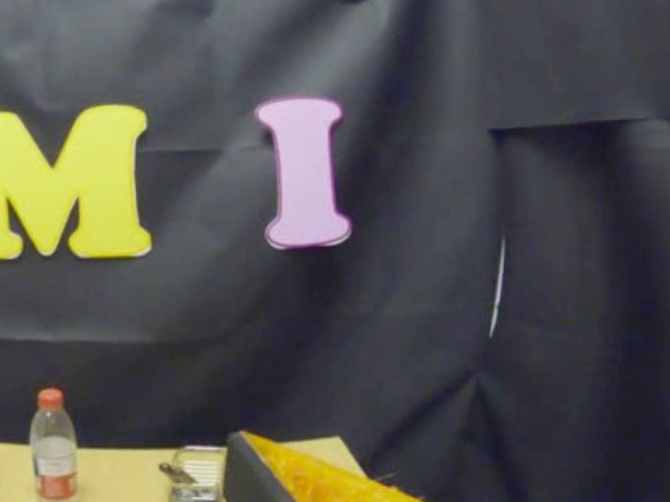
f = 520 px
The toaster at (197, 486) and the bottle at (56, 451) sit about 19.5 centimetres from each other.
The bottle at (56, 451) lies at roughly 54.7 centimetres from the camera.
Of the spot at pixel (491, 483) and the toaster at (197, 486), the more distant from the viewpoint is the spot at pixel (491, 483).
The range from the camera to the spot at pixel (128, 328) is 88.5 centimetres.
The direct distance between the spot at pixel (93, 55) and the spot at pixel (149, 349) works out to 64.2 centimetres.
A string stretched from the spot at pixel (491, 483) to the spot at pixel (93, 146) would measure 113.1 centimetres.
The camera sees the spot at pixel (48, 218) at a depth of 80.9 centimetres.
